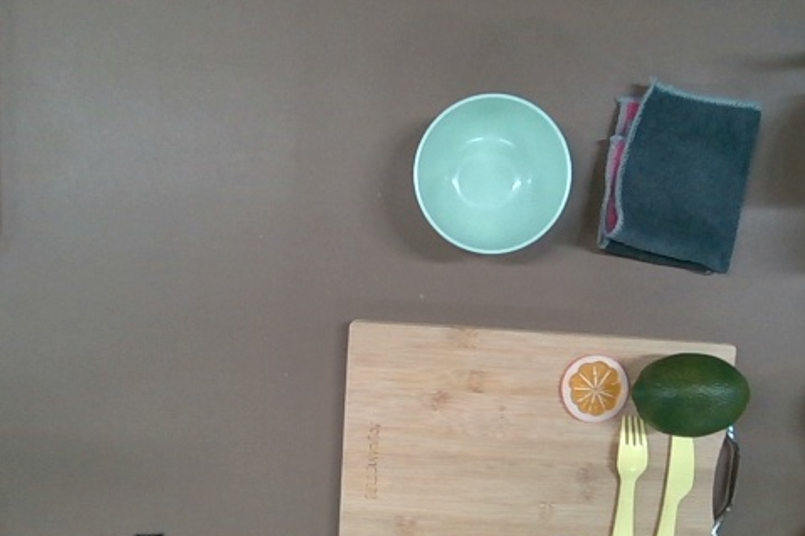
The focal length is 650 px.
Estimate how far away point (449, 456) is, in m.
0.562
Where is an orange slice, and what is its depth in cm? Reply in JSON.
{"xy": [595, 387], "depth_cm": 54.8}
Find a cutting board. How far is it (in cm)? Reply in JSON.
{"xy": [468, 462], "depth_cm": 56.2}
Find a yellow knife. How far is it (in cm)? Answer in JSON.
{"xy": [681, 454], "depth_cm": 55.5}
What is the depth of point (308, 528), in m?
0.585
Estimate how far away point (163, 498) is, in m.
0.583
